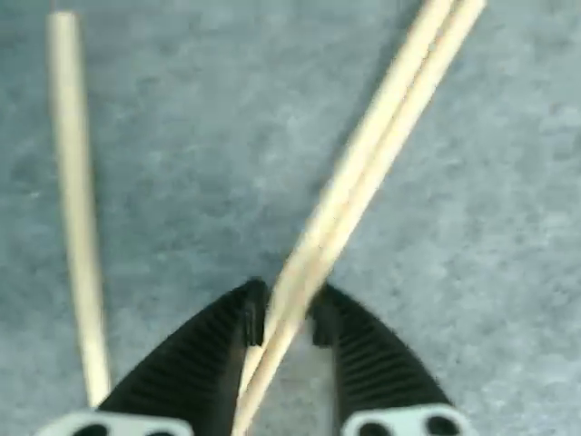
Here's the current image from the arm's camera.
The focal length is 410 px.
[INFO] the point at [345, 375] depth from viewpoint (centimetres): 8.9
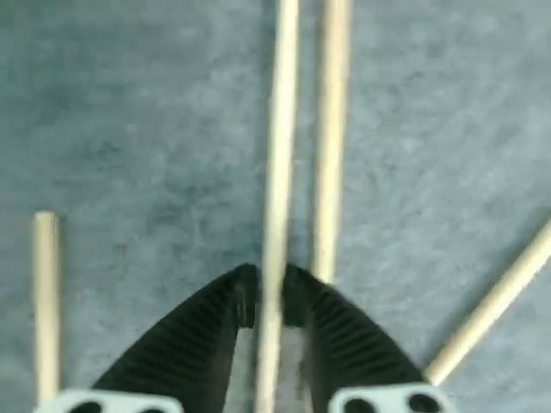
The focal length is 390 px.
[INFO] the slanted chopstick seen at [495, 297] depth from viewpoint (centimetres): 13.9
